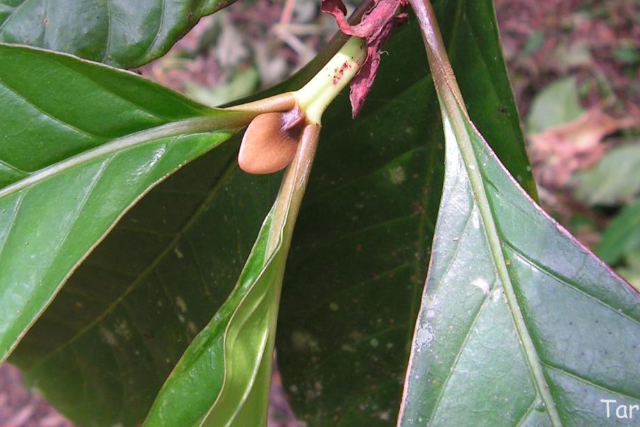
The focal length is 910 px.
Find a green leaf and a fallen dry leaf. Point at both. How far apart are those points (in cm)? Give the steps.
Green leaf: pixel (618, 174), depth ≈ 93.0 cm
Fallen dry leaf: pixel (573, 145), depth ≈ 99.0 cm
Gap across the image ≈ 3.8 cm
Depth gap = 99.0 − 93.0 = 6.0 cm
Distance = √(gap across the image² + depth gap²) = √(3.8² + 6.0²) = 7.1 cm
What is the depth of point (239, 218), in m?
0.455
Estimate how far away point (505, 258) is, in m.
0.383
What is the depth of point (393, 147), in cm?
46.3
